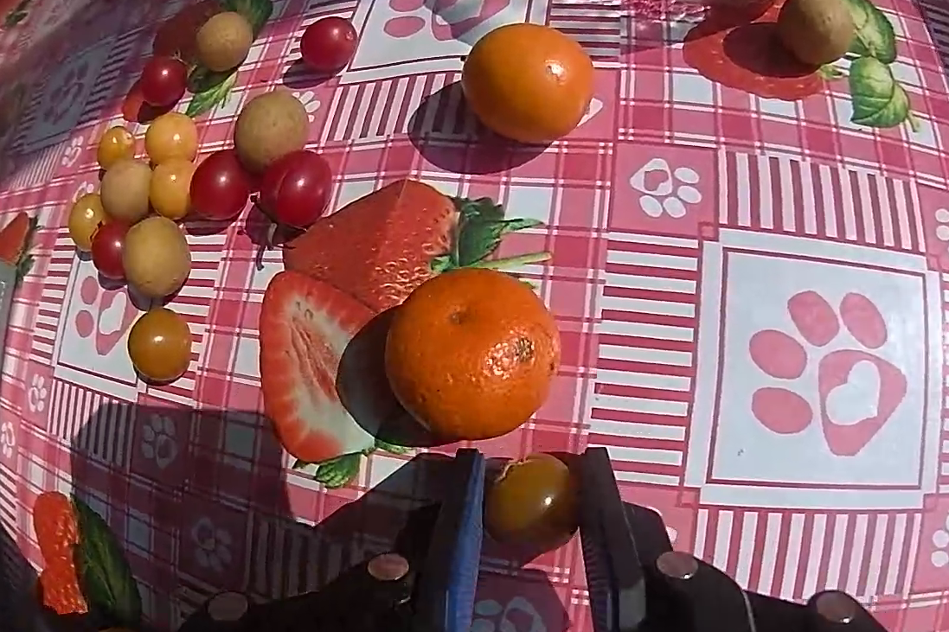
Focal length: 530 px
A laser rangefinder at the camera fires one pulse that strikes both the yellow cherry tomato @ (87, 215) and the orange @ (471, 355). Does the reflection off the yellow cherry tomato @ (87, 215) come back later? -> yes
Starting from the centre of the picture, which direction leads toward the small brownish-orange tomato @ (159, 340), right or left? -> left
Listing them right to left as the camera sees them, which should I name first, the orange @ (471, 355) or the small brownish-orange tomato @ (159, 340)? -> the orange
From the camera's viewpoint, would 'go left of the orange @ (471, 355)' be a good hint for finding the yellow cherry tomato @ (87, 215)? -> yes
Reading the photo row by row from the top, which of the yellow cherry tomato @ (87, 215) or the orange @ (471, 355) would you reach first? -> the yellow cherry tomato
